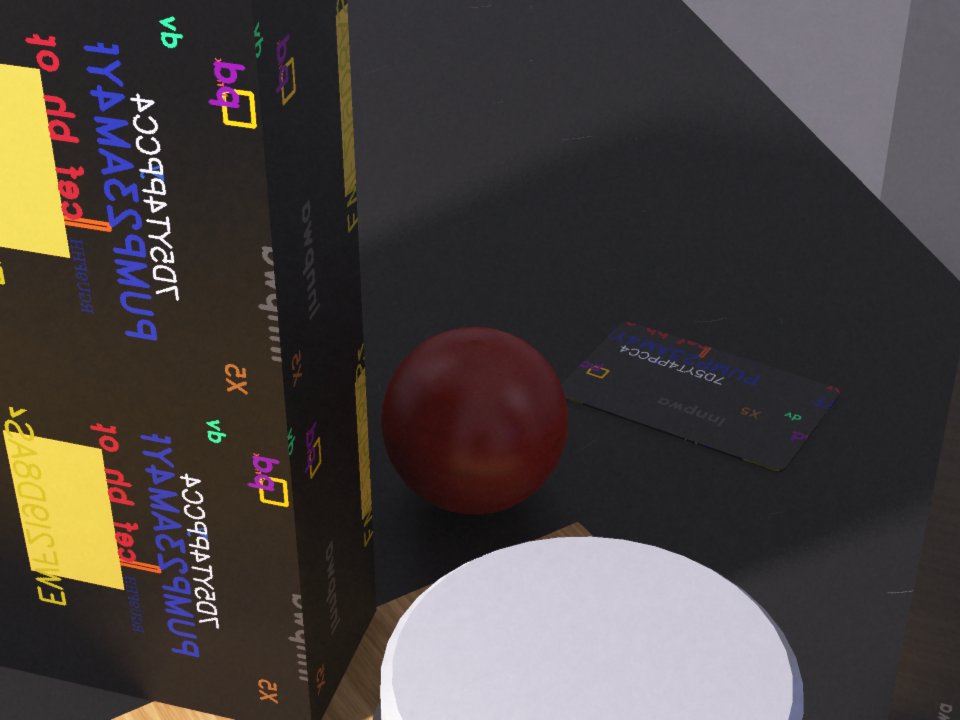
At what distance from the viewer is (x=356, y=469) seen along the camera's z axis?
45.4 centimetres

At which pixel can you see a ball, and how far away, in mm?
[474,420], 497 mm

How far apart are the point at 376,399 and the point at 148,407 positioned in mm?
186

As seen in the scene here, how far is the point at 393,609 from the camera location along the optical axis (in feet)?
1.63

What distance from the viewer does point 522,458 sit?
1.650 feet

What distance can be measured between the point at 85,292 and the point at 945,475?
0.21m

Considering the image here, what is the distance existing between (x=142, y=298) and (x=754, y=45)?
2.46 m

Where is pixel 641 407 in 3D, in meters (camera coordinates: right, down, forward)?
(0.056, 0.016, 0.580)

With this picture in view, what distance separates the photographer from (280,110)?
359mm

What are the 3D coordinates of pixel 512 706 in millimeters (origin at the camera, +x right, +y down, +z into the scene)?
(5, 57, 276)

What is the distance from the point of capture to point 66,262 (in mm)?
387

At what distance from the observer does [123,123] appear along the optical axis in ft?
1.18

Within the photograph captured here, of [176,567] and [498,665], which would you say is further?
[176,567]

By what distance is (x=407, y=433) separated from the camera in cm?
50.5

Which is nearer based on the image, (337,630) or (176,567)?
(176,567)

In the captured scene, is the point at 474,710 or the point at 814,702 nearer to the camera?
the point at 474,710

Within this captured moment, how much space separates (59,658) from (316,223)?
0.522 feet

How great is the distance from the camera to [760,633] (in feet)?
0.95
